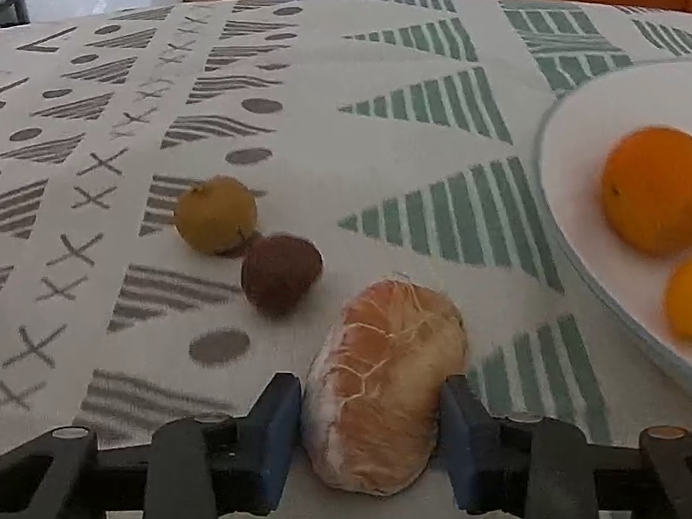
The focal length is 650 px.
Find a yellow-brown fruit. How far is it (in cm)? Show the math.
Position in the image: (216, 214)
Edges: (189, 244), (245, 188)
Size in the image = √((245 − 189)² + (244 − 188)²) = 79 px
True size ≈ 2.7 cm
Distance = focal length × true size ÷ size in the image = 650 × 2.7 ÷ 79 = 22.2 cm
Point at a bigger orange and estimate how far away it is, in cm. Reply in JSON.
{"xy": [658, 175], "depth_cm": 18.9}
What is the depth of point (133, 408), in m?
0.171
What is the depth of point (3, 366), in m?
0.182
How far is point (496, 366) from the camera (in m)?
0.178
